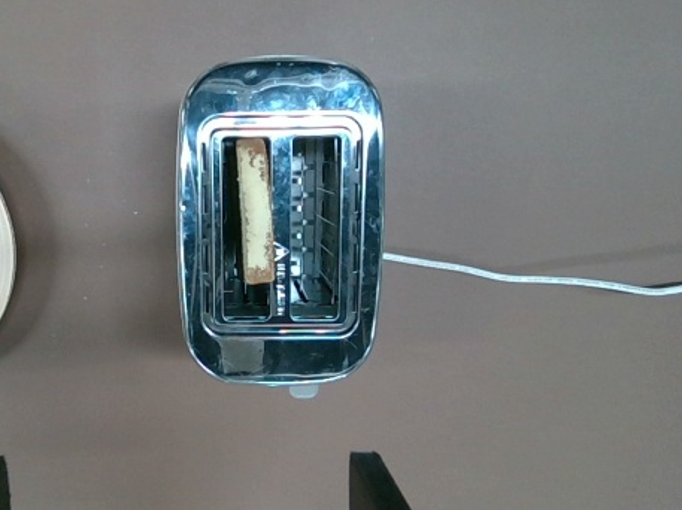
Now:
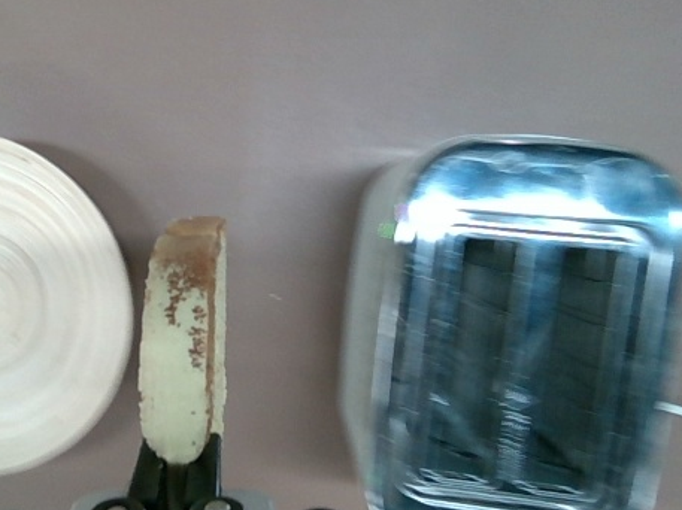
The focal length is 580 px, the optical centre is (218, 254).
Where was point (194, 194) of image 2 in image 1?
[58, 133]
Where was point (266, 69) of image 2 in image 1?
[104, 21]
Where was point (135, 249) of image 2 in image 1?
[12, 185]
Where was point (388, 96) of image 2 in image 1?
[207, 35]
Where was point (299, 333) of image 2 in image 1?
[157, 240]
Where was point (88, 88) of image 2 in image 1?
out of view
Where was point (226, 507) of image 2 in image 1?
on the gripper
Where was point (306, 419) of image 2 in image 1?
[172, 310]
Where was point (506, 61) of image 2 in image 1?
out of view
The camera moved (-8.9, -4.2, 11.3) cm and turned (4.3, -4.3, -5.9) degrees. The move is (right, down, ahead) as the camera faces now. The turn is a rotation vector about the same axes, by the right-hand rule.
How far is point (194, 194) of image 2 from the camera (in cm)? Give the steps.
In image 1: (58, 133)
Lens distortion: small
Without the rotation = (58, 133) rotated by (-4.3, 4.3, 5.9) degrees = (116, 166)
Shift in x = 116 - 194 = -78 px
Pixels from centre = 116 - 218 = -102 px
Depth = (focal length · move right - pixels from centre · move ahead) / shift = (580 · (-8.9) - (-102) · 11.3) / (-78) = (-5162 - (-1152.6)) / (-78) = -4009.4 / (-78) = 51.4 cm
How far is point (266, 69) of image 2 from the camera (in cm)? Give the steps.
In image 1: (104, 21)
Lens distortion: small
Without the rotation = (104, 21) rotated by (-4.3, 4.3, 5.9) degrees = (172, 64)
Shift in x = 172 - 266 = -94 px
Pixels from centre = 172 - 218 = -46 px
Depth = (focal length · move right - pixels from centre · move ahead) / shift = (580 · (-8.9) - (-46) · 11.3) / (-94) = (-5162 - (-519.8)) / (-94) = -4642.2 / (-94) = 49.4 cm
